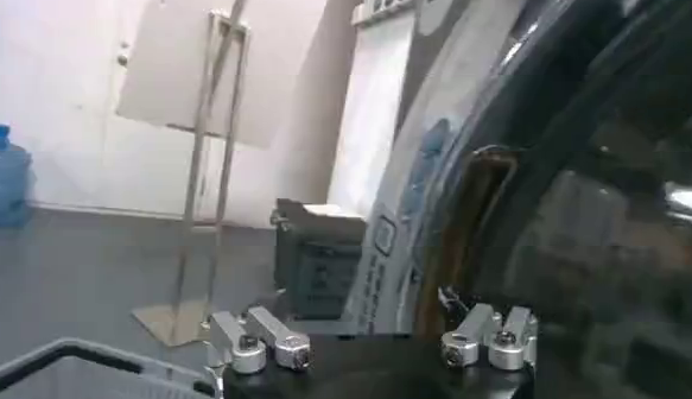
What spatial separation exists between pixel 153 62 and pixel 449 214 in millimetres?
1221

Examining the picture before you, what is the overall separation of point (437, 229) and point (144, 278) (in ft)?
5.835

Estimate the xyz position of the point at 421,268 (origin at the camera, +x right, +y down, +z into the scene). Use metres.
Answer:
(0.041, 0.038, 0.211)

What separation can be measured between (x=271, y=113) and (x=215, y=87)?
10.07 inches

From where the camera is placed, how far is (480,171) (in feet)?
0.634

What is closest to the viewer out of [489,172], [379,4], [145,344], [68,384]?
[489,172]

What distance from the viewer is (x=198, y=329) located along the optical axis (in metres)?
1.302

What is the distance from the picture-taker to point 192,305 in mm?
1471

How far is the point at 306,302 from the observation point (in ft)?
5.002

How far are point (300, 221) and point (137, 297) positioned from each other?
27.22 inches

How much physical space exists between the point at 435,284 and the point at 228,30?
1.295m

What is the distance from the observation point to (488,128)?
0.185m

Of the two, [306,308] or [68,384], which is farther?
[306,308]

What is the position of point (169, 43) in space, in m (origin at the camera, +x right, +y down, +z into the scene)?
(-0.535, -0.471, 1.165)

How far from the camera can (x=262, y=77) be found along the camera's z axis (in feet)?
4.691

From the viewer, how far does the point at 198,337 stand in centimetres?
125.4

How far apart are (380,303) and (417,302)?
2.6cm

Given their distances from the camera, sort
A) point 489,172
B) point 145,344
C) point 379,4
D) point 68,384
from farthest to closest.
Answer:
point 379,4 > point 145,344 > point 68,384 > point 489,172

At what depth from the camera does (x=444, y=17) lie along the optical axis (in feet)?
0.868

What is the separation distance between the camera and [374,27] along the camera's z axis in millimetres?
1848

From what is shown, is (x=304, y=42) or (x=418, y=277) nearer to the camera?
(x=418, y=277)

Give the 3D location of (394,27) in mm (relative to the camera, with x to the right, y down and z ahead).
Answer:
(213, -753, 1704)

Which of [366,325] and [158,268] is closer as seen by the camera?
[366,325]
